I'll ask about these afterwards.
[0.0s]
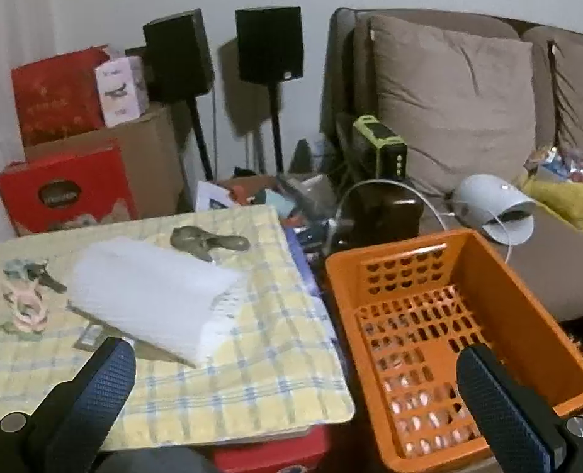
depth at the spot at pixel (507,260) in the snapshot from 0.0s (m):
0.713
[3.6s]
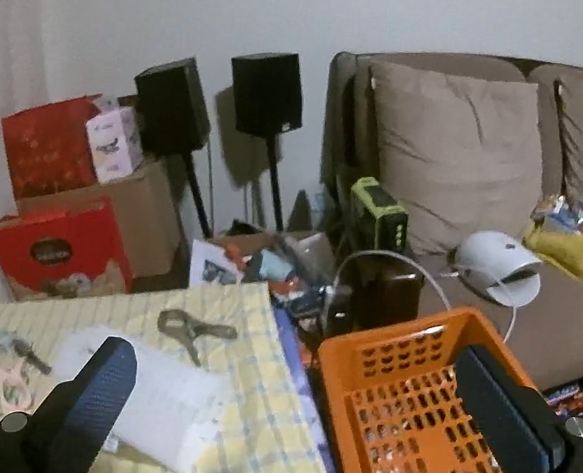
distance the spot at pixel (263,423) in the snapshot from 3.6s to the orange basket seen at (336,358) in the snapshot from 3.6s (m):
0.181
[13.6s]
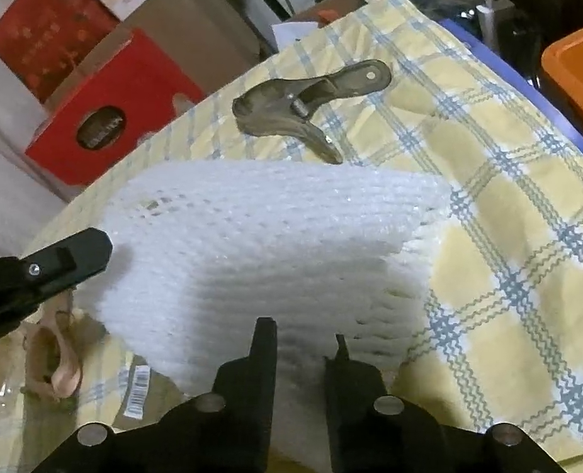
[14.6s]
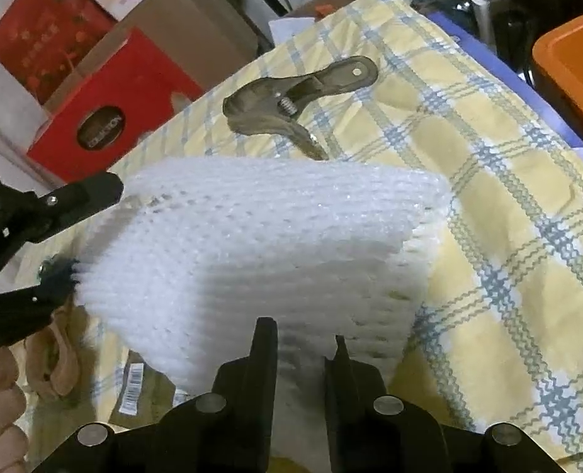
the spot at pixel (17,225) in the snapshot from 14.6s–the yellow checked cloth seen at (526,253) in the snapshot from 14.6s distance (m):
0.196
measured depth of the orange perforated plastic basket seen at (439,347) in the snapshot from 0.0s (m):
0.459
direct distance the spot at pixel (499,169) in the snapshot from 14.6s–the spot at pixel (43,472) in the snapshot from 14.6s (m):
0.166
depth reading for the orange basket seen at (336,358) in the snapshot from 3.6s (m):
0.501
